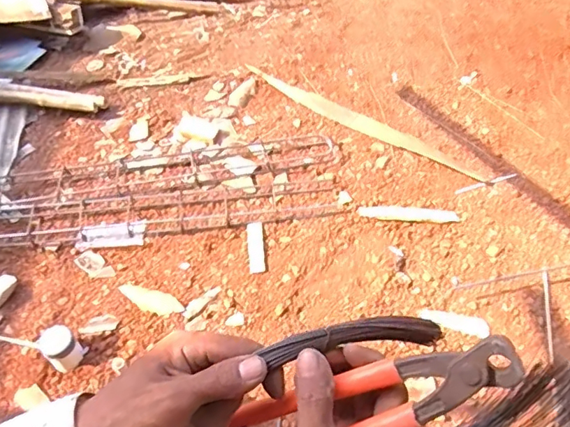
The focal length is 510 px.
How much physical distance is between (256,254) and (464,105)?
121.7cm

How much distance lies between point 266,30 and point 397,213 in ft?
4.477

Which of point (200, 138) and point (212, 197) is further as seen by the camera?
point (200, 138)

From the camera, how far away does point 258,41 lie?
265.9 cm

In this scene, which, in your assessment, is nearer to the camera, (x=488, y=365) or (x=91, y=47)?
(x=488, y=365)

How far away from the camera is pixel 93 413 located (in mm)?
317

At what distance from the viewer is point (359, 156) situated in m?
2.113

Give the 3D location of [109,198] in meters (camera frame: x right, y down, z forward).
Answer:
(-0.684, -0.058, 1.967)

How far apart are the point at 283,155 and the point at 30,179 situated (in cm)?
101.6

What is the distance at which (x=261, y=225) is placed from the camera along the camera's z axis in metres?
1.883

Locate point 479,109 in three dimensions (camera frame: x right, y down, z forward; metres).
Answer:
(0.871, -0.468, 2.262)

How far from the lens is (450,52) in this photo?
2.474 m

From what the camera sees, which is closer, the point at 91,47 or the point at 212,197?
the point at 212,197

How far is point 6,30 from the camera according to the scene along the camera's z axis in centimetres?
241.2

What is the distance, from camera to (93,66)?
2.538m

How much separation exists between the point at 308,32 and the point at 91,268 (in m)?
1.672

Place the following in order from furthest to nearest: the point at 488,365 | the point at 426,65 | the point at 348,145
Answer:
the point at 426,65 → the point at 348,145 → the point at 488,365

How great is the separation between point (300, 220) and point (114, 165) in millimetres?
818

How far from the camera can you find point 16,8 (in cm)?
235.2

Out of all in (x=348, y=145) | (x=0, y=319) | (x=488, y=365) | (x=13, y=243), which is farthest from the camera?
(x=348, y=145)

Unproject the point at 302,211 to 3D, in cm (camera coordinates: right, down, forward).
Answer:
(6.5, -0.7, 192.6)

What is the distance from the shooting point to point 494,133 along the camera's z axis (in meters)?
2.164

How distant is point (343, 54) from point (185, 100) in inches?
32.62
